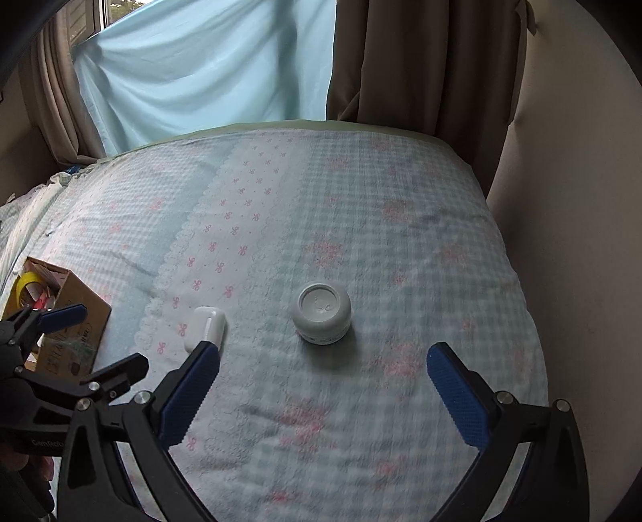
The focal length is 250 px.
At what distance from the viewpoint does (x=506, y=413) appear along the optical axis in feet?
0.17

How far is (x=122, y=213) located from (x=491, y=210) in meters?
0.93

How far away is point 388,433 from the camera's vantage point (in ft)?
0.60

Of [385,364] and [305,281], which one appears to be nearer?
[385,364]

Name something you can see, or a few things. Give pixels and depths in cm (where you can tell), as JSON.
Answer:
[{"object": "light blue sheet", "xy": [201, 68]}, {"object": "small white jar", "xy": [321, 313], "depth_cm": 21.1}, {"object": "beige wall", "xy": [561, 181]}]

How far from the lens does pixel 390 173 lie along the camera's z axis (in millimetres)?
388

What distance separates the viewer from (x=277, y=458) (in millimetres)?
177

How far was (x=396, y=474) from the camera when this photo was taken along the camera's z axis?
0.518ft

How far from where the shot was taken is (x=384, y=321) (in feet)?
0.80

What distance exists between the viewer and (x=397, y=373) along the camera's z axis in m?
0.21

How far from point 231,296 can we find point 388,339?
0.18 m

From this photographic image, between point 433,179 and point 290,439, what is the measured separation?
44.0cm

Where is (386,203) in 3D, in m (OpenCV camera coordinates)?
(0.098, -0.107, 0.345)

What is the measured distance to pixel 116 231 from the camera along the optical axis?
1.173ft

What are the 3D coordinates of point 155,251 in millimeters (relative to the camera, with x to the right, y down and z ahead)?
(-258, -36, 320)

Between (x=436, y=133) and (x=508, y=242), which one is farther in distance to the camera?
(x=436, y=133)

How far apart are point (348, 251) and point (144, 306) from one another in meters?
0.29

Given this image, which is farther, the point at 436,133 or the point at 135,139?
the point at 135,139
